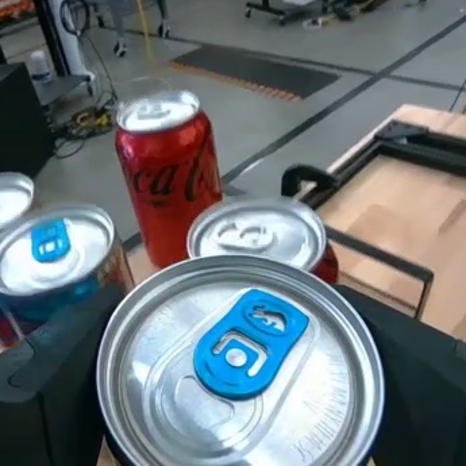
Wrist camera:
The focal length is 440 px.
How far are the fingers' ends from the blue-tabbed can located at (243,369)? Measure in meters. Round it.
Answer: 0.03 metres
